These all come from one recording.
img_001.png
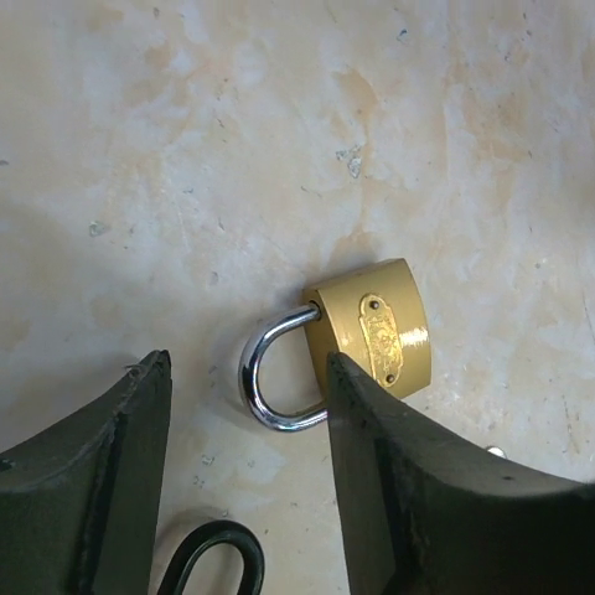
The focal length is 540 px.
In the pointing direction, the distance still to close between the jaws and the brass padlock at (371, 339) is 2 centimetres.
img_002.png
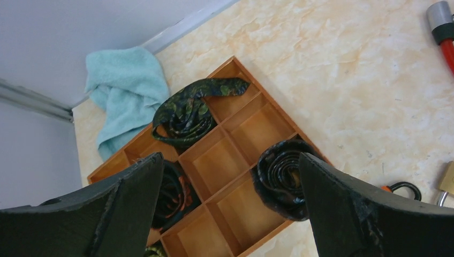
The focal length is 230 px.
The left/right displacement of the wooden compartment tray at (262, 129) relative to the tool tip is 5 centimetres right.
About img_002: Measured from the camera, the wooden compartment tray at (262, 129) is 38 centimetres away.
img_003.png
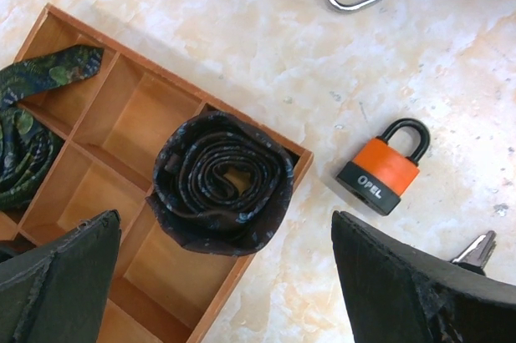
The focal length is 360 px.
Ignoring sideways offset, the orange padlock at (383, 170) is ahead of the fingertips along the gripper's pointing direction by 9 centimetres.
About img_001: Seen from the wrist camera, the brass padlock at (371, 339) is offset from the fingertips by 4 centimetres right.
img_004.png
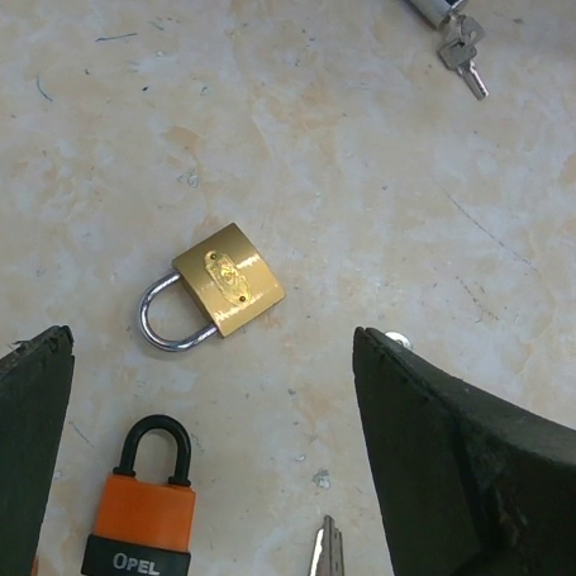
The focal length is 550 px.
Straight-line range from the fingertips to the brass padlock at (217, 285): 13 centimetres.
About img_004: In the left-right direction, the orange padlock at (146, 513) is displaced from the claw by 3 centimetres left.
